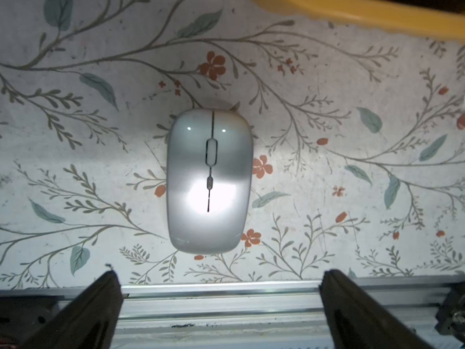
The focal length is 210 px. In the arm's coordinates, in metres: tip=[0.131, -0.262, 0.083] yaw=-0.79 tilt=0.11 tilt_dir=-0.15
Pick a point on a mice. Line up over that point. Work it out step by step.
Mice: pixel (210, 138)
Going straight down, the gripper lands at: (212, 212)
Offset right in the picture ≈ 0.000 m
Offset up in the picture ≈ 0.047 m
Picture right, in the arm's axes = (cos(yaw), sin(yaw)) = (cos(-0.79), sin(-0.79)) = (0.704, -0.710)
Picture up, in the arm's axes = (-sin(yaw), cos(yaw)) = (0.710, 0.704)
Move = offset right × picture right + offset up × picture up = 0.000 × (0.704, -0.710) + 0.047 × (0.710, 0.704) = (0.033, 0.033) m
Goal = tip + move = (0.131, -0.262) + (0.033, 0.033) = (0.164, -0.229) m
Distance to move = √(0.033² + 0.033²) = 0.047 m
Lined up already (within 0.02 m)? 0.047 ≥ 0.02, so no
